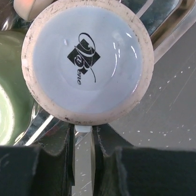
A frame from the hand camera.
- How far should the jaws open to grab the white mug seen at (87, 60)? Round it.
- The width across the white mug seen at (87, 60) works out to 7 cm.
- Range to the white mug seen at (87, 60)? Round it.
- The white mug seen at (87, 60) sits 10 cm from the camera.
